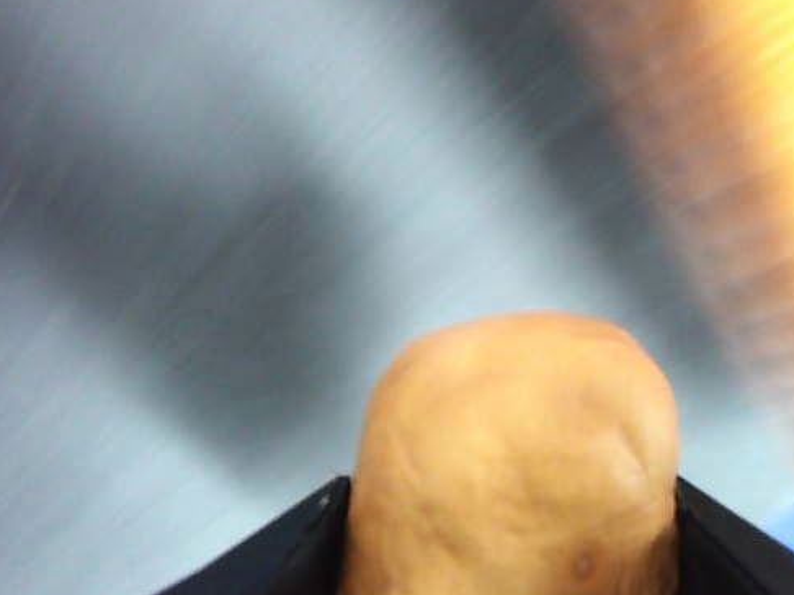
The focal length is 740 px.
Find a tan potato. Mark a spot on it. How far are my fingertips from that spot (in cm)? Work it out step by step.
Where the fingertips would meet: at (503, 499), depth ~ 13.3 cm
Tan potato: at (512, 564), depth ~ 10.0 cm
Ahead = object depth - fingertip depth = 10.0 - 13.3 = -3.3 cm
Right of the fingertips ~ 0.1 cm
Down from the fingertips ~ 0.2 cm
Total distance = sqrt(ahead**2 + right**2 + down**2) = sqrt((-3.3)**2 + 0.1**2 + 0.2**2) = 3.3 cm
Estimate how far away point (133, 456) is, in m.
0.203
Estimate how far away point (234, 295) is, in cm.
21.2
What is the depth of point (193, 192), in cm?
20.6
